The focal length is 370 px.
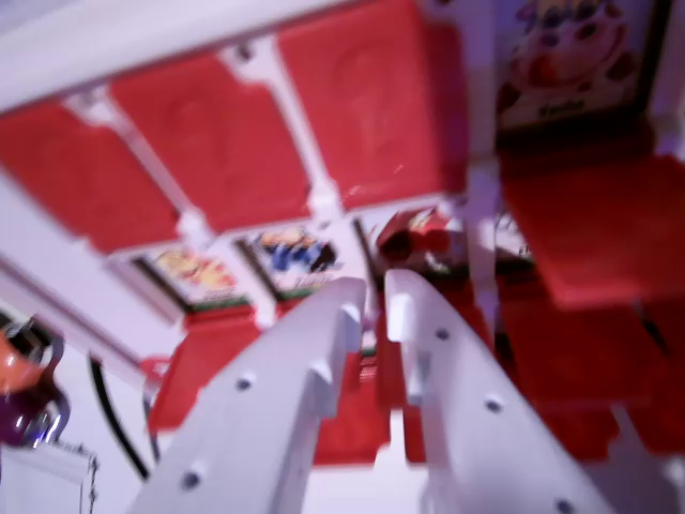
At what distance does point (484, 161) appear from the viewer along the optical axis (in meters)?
0.069

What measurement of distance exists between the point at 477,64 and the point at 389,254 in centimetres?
5.2

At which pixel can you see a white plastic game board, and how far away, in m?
(321, 198), 0.077 m

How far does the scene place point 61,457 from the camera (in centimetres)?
18.8

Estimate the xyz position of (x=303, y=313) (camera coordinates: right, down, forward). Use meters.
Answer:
(-0.008, 0.013, 0.070)

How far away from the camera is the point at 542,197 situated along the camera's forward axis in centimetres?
6.2

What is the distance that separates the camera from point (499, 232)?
9.1 cm

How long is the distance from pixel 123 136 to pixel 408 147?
5.3 cm

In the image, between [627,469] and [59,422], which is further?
[59,422]

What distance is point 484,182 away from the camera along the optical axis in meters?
0.071

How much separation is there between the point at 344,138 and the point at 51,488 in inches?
9.67

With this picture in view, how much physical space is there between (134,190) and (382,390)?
0.064 metres

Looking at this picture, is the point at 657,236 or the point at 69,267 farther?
the point at 69,267

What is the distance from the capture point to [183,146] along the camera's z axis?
7.0 cm

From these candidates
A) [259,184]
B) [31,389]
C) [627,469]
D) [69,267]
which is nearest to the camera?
[259,184]

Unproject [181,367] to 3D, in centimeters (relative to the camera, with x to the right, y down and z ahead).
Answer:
(-4.7, 3.6, 10.8)

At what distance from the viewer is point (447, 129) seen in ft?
0.215

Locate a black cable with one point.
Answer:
(107, 412)

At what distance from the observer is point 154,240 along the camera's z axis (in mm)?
88
